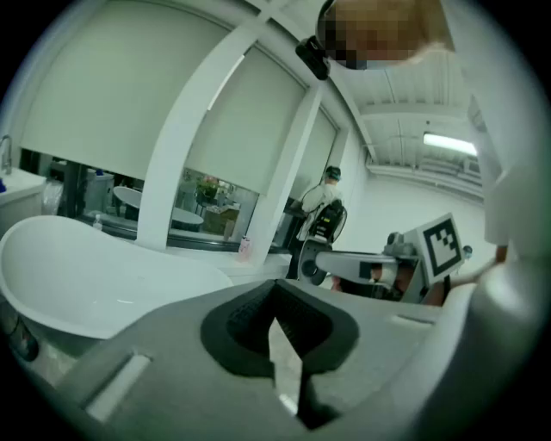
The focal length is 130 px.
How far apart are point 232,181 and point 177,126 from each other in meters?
0.58

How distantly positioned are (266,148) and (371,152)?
2.05 meters

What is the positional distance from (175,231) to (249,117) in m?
1.26

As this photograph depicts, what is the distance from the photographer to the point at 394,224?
218.6 cm

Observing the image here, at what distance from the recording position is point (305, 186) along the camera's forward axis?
1.59m

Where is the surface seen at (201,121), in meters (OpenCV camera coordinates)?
(-0.497, -0.658, 0.686)

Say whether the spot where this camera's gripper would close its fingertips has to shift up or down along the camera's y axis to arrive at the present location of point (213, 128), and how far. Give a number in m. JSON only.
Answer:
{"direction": "up", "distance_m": 0.769}

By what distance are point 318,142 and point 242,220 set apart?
1.41m

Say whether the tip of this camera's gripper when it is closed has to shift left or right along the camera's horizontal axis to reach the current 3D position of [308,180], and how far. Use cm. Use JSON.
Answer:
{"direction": "right", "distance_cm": 41.7}

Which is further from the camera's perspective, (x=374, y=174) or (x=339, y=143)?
(x=374, y=174)

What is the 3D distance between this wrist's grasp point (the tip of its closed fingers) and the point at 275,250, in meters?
1.61

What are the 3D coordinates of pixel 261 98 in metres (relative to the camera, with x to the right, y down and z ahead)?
(-0.136, -1.158, 0.977)

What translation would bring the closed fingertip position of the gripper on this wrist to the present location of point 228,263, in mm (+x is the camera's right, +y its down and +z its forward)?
(-450, 371, 1037)

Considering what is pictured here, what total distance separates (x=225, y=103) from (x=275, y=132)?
54.7cm

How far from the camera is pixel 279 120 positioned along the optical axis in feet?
3.77

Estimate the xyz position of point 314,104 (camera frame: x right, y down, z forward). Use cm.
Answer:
(44.5, -130.3, 116.0)

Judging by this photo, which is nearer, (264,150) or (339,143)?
(264,150)

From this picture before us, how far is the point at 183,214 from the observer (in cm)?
108.1

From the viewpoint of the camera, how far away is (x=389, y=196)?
2.28 metres

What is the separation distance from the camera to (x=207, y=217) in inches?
47.88

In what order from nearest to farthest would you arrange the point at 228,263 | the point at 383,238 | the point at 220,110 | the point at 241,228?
the point at 220,110
the point at 228,263
the point at 241,228
the point at 383,238

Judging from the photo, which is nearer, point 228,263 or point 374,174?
point 228,263

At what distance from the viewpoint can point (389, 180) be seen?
227.6 cm

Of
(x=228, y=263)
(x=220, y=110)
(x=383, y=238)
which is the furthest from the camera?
(x=383, y=238)

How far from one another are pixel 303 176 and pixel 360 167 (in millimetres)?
1418

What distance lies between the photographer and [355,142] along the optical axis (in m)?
1.80

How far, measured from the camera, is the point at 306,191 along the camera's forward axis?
1.61 metres
